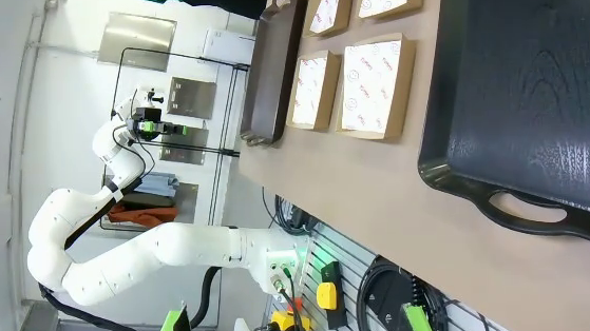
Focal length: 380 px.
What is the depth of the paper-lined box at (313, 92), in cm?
71.7
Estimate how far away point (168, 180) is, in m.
3.953
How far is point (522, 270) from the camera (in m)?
0.298
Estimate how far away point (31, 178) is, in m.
3.508
